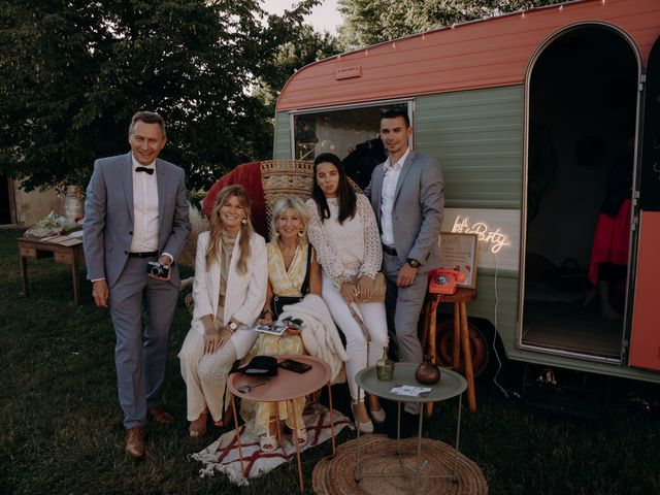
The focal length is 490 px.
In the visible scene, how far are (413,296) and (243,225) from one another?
138 centimetres

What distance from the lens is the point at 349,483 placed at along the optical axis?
9.68 feet

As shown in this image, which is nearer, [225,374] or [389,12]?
[225,374]

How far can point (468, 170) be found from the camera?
388cm

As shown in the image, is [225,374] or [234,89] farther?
[234,89]

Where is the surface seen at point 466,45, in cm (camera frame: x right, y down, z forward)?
(105, -155, 379)

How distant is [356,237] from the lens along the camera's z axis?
3.87m

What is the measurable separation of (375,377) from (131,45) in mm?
6723

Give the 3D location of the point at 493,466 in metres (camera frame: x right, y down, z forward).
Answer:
(1.00, 1.35, 3.03)

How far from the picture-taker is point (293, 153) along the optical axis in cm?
489

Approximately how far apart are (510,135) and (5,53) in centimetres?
751

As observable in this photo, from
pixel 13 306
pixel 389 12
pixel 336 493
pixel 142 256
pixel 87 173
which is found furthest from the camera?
pixel 389 12

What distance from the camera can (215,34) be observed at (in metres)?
7.93

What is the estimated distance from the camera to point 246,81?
8766 millimetres

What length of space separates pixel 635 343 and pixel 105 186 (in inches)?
144

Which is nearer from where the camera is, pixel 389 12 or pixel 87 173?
pixel 87 173

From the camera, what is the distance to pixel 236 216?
367 centimetres

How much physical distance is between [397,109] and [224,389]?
2.63 metres

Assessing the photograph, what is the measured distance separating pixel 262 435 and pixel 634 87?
5.25m

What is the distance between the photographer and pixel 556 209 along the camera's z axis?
6.04m

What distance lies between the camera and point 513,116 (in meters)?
3.64

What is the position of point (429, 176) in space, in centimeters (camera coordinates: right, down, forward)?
(73, -52, 363)

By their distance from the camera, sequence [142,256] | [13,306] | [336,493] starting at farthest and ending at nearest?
[13,306], [142,256], [336,493]
